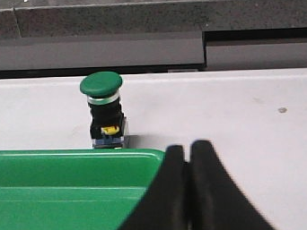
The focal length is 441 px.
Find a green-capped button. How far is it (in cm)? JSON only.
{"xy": [103, 109], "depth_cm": 39.2}
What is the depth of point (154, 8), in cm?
51.7
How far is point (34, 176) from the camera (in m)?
0.387
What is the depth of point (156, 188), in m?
0.089
